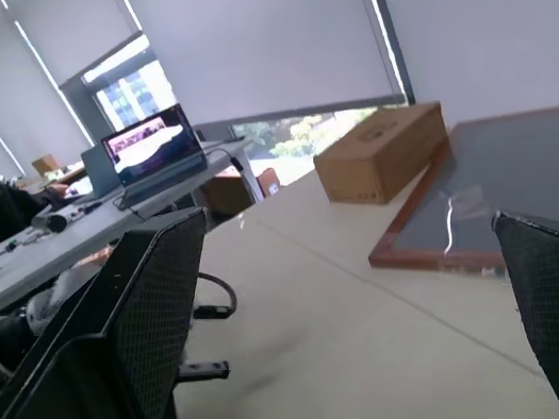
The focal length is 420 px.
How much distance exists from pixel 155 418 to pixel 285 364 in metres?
0.360

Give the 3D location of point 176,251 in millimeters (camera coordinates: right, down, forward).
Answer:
(-20, 8, 83)

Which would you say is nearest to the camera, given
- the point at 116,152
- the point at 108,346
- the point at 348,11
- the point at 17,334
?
the point at 108,346

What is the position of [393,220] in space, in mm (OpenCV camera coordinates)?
(149, 14, 544)

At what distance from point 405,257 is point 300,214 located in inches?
10.54

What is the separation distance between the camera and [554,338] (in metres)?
0.079

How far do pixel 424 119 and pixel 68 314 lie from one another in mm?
667

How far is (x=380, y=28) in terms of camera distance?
3.107 ft

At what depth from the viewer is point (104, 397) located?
0.063m

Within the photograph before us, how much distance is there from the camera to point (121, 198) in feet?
5.235

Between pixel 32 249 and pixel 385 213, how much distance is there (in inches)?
53.99

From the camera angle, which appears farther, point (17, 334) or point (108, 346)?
point (17, 334)

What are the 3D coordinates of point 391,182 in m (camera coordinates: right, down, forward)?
(0.165, -0.040, 0.615)

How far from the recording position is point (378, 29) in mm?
954

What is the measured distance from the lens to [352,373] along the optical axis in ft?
1.199

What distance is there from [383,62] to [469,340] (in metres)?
0.814

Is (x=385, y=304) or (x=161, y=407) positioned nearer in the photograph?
(x=161, y=407)

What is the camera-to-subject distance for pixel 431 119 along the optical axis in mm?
668

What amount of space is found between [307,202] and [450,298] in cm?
37.3

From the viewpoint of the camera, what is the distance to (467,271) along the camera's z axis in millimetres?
409

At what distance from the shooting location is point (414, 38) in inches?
34.81

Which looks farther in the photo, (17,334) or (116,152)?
(116,152)

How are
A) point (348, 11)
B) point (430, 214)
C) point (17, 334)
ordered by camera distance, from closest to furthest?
1. point (17, 334)
2. point (430, 214)
3. point (348, 11)
